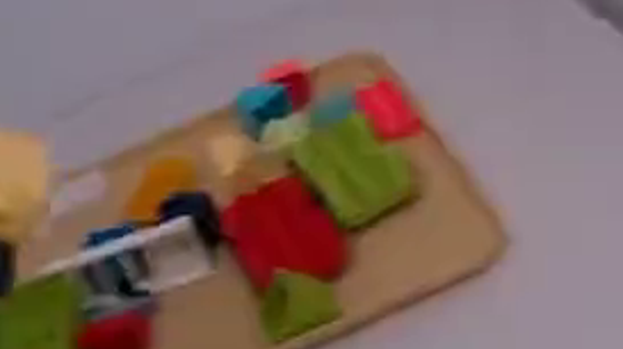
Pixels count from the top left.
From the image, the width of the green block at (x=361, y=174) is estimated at 2.2 inches.
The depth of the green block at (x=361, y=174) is 22.1 inches.
